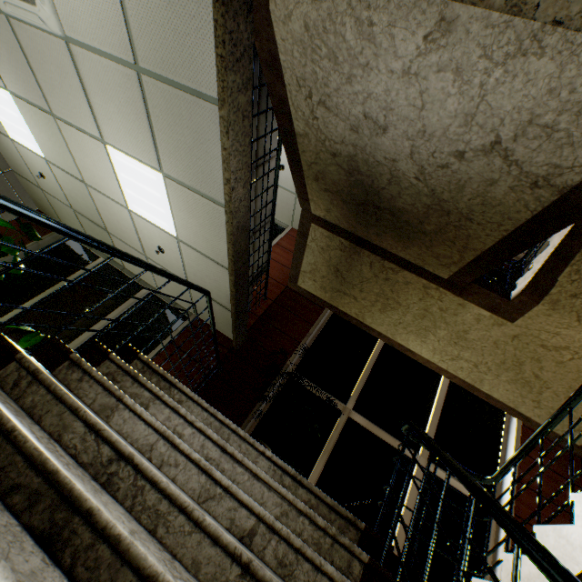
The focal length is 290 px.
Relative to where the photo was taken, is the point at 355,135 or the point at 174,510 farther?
the point at 355,135

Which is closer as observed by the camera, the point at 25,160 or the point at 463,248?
the point at 463,248

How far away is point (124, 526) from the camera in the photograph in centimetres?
109

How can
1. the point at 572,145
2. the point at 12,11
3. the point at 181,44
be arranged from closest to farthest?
the point at 572,145 < the point at 181,44 < the point at 12,11

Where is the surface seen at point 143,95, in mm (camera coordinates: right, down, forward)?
(-1406, -1856, 2770)

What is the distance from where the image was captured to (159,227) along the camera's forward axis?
14.0 feet

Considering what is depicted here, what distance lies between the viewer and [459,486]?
4.59 metres

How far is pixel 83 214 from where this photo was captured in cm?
555

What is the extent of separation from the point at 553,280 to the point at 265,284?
4.32 metres

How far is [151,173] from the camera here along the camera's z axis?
11.4ft

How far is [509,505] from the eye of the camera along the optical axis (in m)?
2.23

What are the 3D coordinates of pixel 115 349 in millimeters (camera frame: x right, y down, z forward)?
(-1487, 498, 2473)

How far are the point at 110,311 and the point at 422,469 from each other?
587 centimetres

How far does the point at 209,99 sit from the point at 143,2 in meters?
0.75

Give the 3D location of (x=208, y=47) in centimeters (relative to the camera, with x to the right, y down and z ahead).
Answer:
(-60, -176, 211)

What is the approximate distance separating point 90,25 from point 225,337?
14.4ft

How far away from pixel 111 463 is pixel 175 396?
106 centimetres

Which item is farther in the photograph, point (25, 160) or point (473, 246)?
point (25, 160)

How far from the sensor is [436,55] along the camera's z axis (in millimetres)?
1638

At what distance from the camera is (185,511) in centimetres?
131

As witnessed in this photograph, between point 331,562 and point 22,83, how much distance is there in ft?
19.9

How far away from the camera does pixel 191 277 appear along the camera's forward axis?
4.71 m

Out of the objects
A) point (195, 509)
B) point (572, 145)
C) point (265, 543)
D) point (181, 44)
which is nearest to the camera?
point (195, 509)
